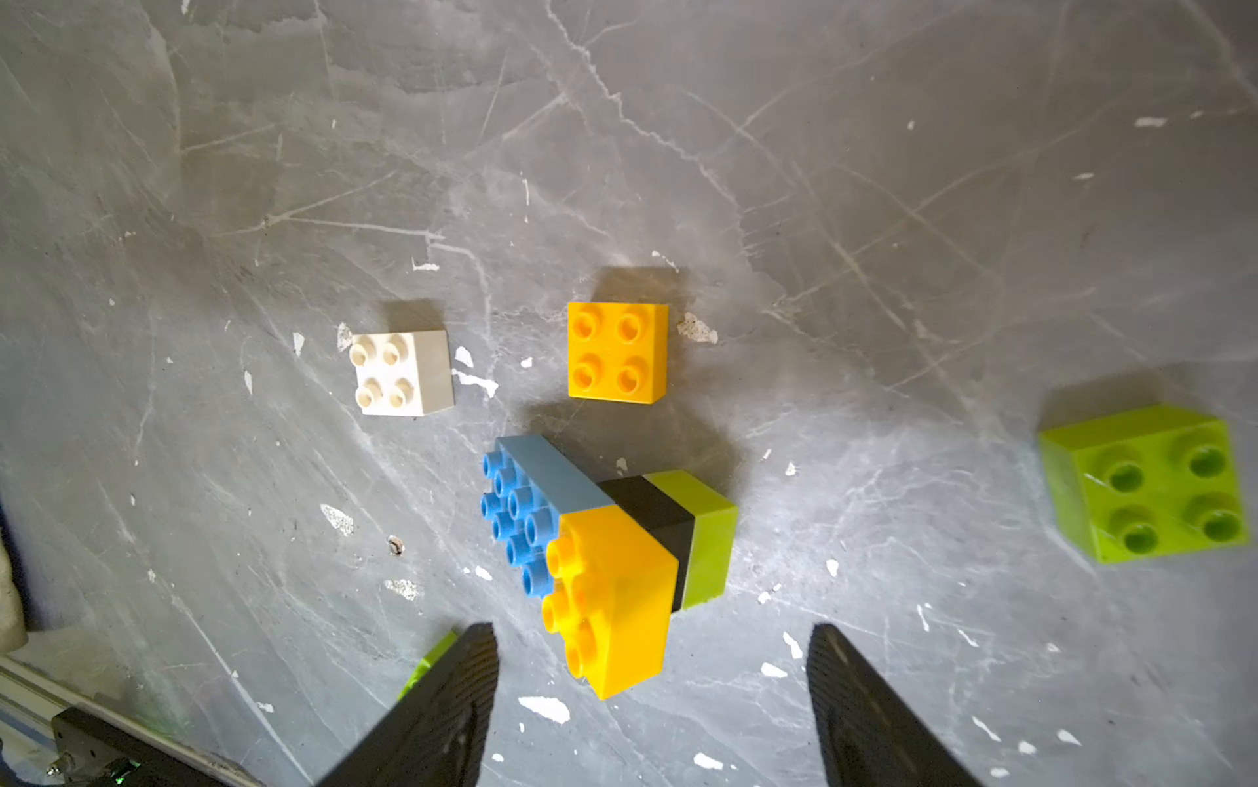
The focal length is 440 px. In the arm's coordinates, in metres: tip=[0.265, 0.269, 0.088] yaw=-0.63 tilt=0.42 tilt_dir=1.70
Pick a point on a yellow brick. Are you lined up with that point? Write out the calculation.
Yellow brick: pixel (609, 605)
Going straight down, the gripper lands at: (673, 586)
Offset right in the picture ≈ -0.012 m
Offset up in the picture ≈ 0.000 m
Picture right, in the arm's axes = (cos(yaw), sin(yaw)) = (cos(-0.63), sin(-0.63)) = (0.808, -0.589)
Picture up, in the arm's axes = (-sin(yaw), cos(yaw)) = (0.589, 0.808)
Move = offset right * picture right + offset up * picture up = -0.012 * (0.808, -0.589) + 0.000 * (0.589, 0.808) = (-0.010, 0.007) m
Goal = tip + move = (0.265, 0.269) + (-0.010, 0.007) = (0.255, 0.276) m
Distance to move = sqrt((-0.010)^2 + 0.007^2) = 0.012 m
Lined up (within 0.02 m)? 0.012 < 0.02, so yes
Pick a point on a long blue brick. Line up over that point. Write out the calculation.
Long blue brick: pixel (539, 490)
Going straight down, the gripper lands at: (673, 586)
Offset right in the picture ≈ -0.045 m
Offset up in the picture ≈ 0.016 m
Picture right, in the arm's axes = (cos(yaw), sin(yaw)) = (cos(-0.63), sin(-0.63)) = (0.808, -0.589)
Picture up, in the arm's axes = (-sin(yaw), cos(yaw)) = (0.589, 0.808)
Move = offset right * picture right + offset up * picture up = -0.045 * (0.808, -0.589) + 0.016 * (0.589, 0.808) = (-0.027, 0.039) m
Goal = tip + move = (0.265, 0.269) + (-0.027, 0.039) = (0.238, 0.308) m
Distance to move = sqrt((-0.027)^2 + 0.039^2) = 0.047 m
Lined up before moving (within 0.02 m)? 0.047 >= 0.02, so no
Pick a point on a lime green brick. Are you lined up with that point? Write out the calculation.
Lime green brick: pixel (1142, 471)
Going straight down, the gripper lands at: (673, 586)
Offset right in the picture ≈ 0.116 m
Offset up in the picture ≈ 0.029 m
Picture right, in the arm's axes = (cos(yaw), sin(yaw)) = (cos(-0.63), sin(-0.63)) = (0.808, -0.589)
Picture up, in the arm's axes = (-sin(yaw), cos(yaw)) = (0.589, 0.808)
Move = offset right * picture right + offset up * picture up = 0.116 * (0.808, -0.589) + 0.029 * (0.589, 0.808) = (0.111, -0.045) m
Goal = tip + move = (0.265, 0.269) + (0.111, -0.045) = (0.376, 0.224) m
Distance to move = sqrt(0.111^2 + (-0.045)^2) = 0.120 m
Lined up (within 0.02 m)? 0.120 >= 0.02, so no
